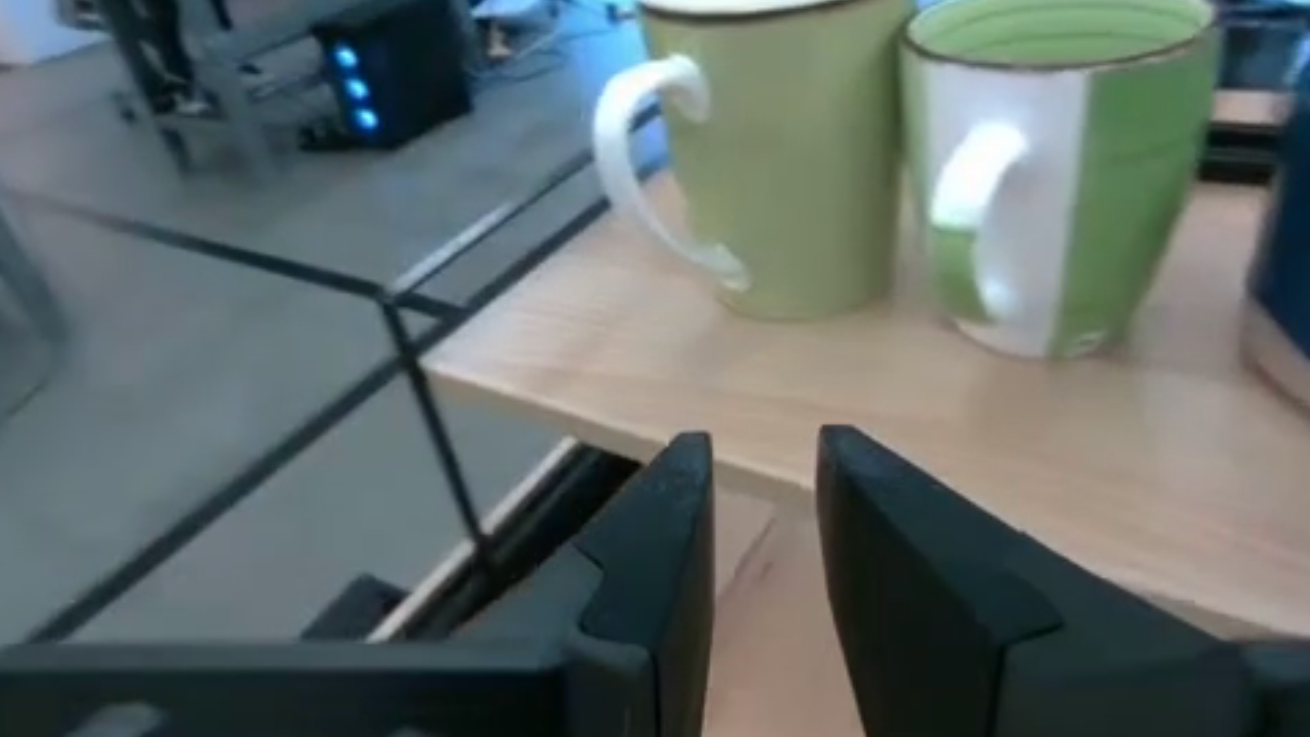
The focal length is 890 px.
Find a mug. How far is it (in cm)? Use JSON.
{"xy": [774, 17], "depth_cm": 26.1}
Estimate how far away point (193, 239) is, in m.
2.821
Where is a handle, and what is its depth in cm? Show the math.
Pixel: (987, 152)
Endpoints: (969, 315), (982, 124)
Size in pixels = √((982 − 969)² + (315 − 124)²) = 191 px
Real size ≈ 5.3 cm
Depth = focal length × real size / size in pixels = 890 × 5.3 / 191 = 24.7 cm
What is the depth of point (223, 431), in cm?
203.4
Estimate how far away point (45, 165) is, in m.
3.857
